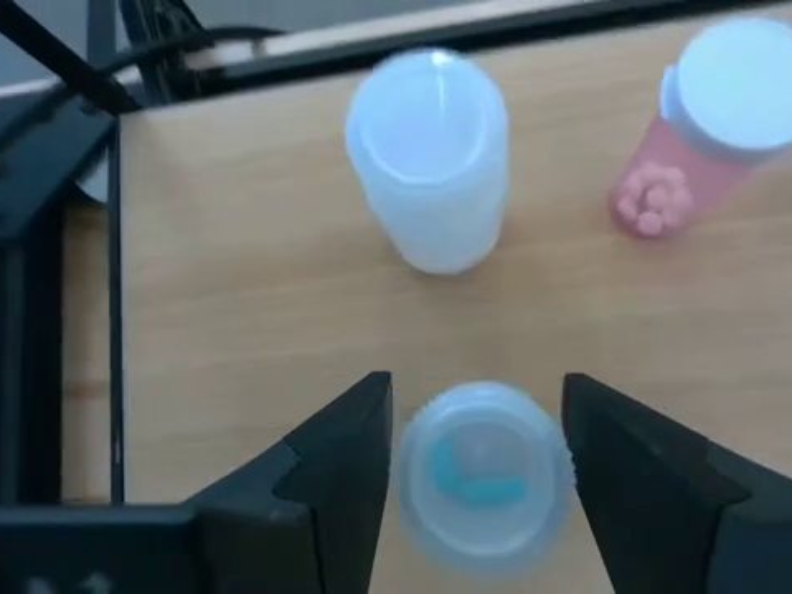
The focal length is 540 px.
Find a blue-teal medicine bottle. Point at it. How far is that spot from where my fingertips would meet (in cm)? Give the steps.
Where the fingertips would meet: pixel (480, 395), depth ≈ 11.0 cm
Blue-teal medicine bottle: pixel (479, 476), depth ≈ 9.2 cm
Ahead = object depth - fingertip depth = 9.2 - 11.0 = -1.8 cm
Right of the fingertips ≈ -0.2 cm
Down from the fingertips ≈ 1.1 cm
Straight-line distance = √(ahead² + right² + down²) = √((-1.8)² + (-0.2)² + 1.1²) = 2.1 cm
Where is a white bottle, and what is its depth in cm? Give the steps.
Position in the image: (429, 157)
Edge pixels: (352, 162), (509, 162)
Size in pixels = 509 - 352 = 157 px
Actual size ≈ 3.2 cm
Distance = focal length · actual size / size in pixels = 540 · 3.2 / 157 = 11.0 cm
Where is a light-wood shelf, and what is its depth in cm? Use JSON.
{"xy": [228, 297], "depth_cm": 16.5}
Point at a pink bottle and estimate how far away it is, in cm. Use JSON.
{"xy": [715, 124], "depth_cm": 9.5}
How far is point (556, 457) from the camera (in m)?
0.092
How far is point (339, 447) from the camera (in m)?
0.072
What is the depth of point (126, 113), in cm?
18.2
